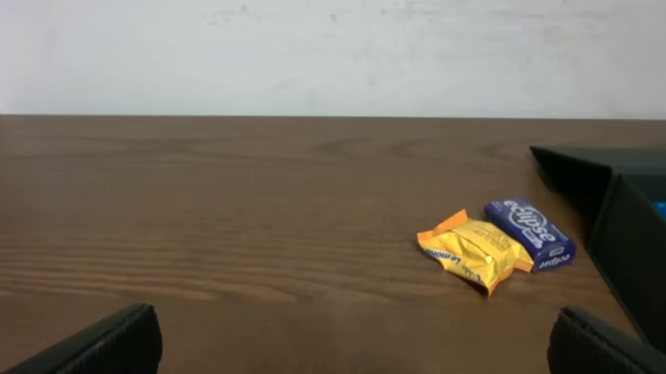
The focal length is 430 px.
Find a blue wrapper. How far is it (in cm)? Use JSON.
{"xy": [514, 216], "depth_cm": 36.8}
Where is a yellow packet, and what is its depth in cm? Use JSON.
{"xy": [471, 247], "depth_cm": 33.2}
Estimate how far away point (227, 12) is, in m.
0.547
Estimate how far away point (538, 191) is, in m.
0.446
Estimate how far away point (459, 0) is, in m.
0.534
